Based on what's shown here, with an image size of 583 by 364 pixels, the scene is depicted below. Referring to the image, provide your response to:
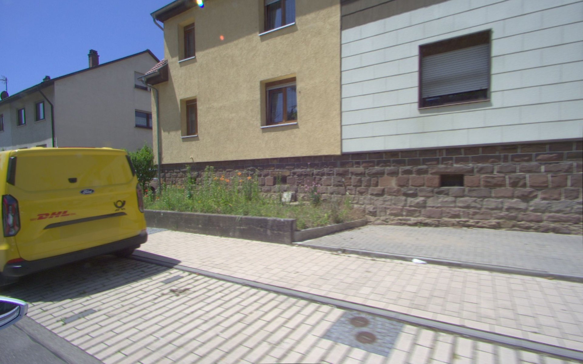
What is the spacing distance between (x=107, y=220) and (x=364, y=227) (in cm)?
560

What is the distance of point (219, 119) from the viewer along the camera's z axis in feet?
35.0

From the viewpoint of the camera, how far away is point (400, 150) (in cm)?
734

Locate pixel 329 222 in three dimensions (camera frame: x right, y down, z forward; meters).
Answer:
(0.86, 0.78, 6.82)

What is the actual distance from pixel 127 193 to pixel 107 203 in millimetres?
353

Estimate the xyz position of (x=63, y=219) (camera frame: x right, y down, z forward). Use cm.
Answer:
(-319, 43, 416)

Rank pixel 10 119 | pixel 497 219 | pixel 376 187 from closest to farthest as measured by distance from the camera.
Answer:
pixel 497 219, pixel 376 187, pixel 10 119

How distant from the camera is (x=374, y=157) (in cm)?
775

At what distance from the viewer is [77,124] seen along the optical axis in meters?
19.2

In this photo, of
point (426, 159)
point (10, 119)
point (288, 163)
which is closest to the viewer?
point (426, 159)

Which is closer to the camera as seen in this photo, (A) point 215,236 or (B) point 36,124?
(A) point 215,236

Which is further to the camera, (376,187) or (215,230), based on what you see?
(376,187)

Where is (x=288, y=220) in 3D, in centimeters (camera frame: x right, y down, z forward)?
(-8, 66, 607)

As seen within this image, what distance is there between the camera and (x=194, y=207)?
8102mm

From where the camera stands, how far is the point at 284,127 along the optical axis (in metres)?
9.19

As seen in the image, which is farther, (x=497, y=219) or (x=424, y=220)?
(x=424, y=220)

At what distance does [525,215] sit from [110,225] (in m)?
7.76

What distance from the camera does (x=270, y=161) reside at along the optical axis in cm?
954

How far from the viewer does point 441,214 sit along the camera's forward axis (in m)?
6.96

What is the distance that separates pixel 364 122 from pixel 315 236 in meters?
3.29

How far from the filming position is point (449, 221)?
6862mm

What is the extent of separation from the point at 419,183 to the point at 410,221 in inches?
36.5

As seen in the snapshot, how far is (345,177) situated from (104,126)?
1939 cm
